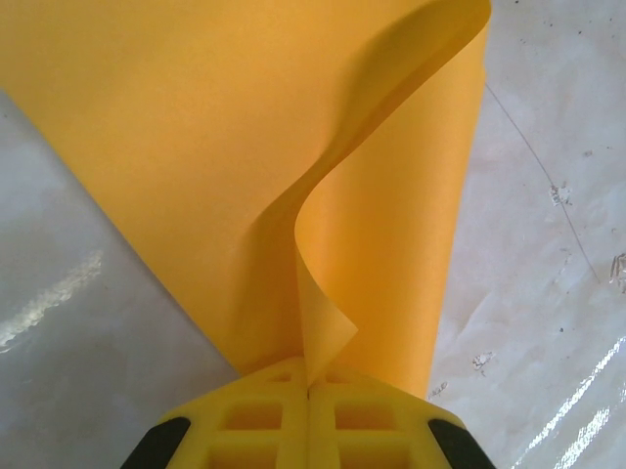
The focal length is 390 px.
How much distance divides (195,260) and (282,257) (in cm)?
1.9

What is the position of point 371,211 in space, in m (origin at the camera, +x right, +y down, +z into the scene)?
(0.015, -0.006, 0.089)

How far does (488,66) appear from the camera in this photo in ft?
0.335

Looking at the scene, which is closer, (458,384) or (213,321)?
(213,321)

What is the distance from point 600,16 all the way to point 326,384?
130 mm

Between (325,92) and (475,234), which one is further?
(475,234)

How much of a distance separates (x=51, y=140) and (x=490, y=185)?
0.106 m

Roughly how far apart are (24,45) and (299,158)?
0.055 m

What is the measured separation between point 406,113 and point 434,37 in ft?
0.071

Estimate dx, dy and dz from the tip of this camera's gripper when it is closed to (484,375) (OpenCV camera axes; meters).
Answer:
(0.052, 0.007, 0.021)

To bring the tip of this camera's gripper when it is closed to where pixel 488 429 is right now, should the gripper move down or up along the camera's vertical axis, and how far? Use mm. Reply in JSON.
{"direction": "down", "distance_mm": 25}

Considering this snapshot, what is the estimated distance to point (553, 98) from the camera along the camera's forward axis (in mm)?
110

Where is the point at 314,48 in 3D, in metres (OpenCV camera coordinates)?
(0.002, -0.042, 0.085)

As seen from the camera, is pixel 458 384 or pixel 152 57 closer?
pixel 152 57

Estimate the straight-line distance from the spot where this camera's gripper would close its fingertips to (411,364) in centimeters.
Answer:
2.5

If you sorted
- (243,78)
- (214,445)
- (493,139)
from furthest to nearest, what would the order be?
(493,139) > (243,78) > (214,445)

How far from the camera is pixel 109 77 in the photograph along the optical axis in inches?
2.93

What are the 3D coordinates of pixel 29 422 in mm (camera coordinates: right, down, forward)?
(-56, 37, 77)

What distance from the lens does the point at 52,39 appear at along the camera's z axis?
0.232ft

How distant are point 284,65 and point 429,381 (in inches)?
3.57

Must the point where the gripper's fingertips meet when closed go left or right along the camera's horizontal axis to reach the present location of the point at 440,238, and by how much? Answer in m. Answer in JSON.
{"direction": "right", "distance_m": 0.032}

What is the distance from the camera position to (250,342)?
88 millimetres

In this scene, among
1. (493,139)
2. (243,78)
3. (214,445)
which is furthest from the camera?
(493,139)

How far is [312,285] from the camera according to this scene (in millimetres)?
84

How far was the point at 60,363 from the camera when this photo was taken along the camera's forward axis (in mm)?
78

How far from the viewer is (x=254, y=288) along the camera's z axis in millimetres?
86

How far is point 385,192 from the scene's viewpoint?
8.8 cm
